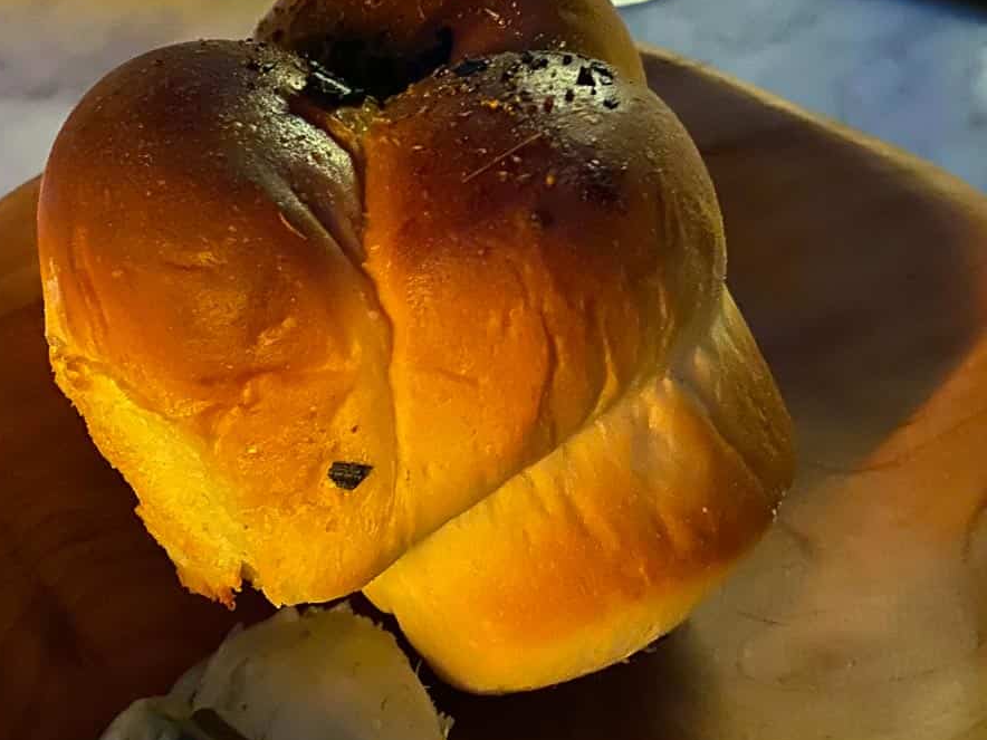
- Say how far the golden brown bread roll at (409, 303) is from the spot at pixel (272, 147). Answer in cm. Just the number.
= 2.6
- Taking 43 cm as the threshold, is the golden brown bread roll at (409, 303) beyond it from the camera?
= No
- please estimate depth for the spot at pixel (457, 114)
Answer in cm. Just the number.
= 26.3
